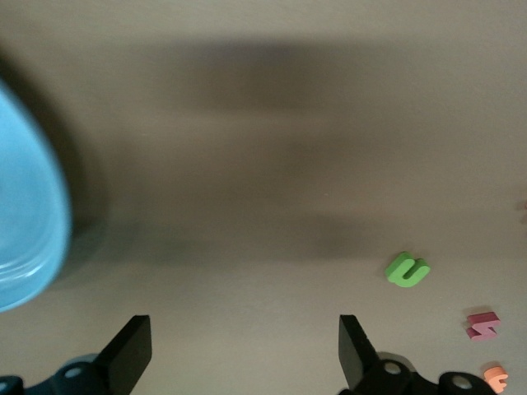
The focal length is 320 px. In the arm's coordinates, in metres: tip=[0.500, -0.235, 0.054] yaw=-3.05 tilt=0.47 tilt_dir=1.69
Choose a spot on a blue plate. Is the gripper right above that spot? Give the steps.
Blue plate: at (35, 211)
Where the gripper would land: (248, 245)
Error right in the picture: about -0.125 m
Error up in the picture: about 0.038 m
Picture right, in the arm's axes = (cos(yaw), sin(yaw)) = (cos(-3.05), sin(-3.05)) = (-0.996, -0.091)
Picture up, in the arm's axes = (-sin(yaw), cos(yaw)) = (0.091, -0.996)
Move = error right * picture right + error up * picture up = -0.125 * (-0.996, -0.091) + 0.038 * (0.091, -0.996) = (0.128, -0.026) m
Goal = tip + move = (0.500, -0.235) + (0.128, -0.026) = (0.628, -0.261) m
Length of the move = sqrt(0.128^2 + (-0.026)^2) = 0.131 m
Lined up (within 0.02 m)? 0.131 >= 0.02, so no
